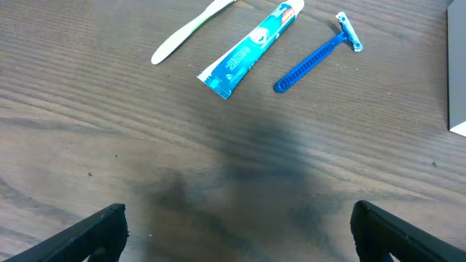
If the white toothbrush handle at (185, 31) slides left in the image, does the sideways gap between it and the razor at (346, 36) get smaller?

No

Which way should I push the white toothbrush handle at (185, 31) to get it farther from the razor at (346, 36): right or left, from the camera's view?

Left

